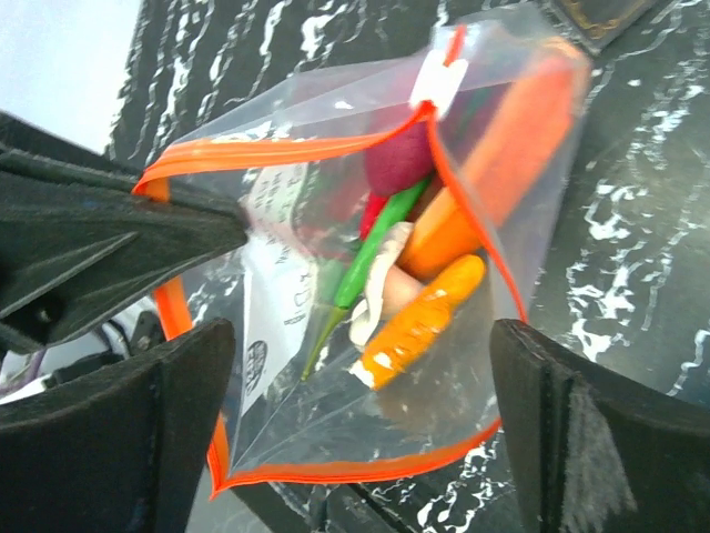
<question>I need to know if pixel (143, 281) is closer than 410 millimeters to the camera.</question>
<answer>yes</answer>
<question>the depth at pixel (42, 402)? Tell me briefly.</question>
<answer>About 83 millimeters.</answer>
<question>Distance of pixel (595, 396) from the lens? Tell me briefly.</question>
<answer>77 millimeters from the camera.</answer>
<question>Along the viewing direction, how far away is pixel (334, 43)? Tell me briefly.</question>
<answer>Roughly 444 millimeters from the viewpoint.</answer>
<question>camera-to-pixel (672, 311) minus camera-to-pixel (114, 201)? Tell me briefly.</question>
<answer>By about 160 millimeters.</answer>
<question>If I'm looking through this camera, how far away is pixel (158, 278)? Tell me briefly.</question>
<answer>Approximately 176 millimeters.</answer>
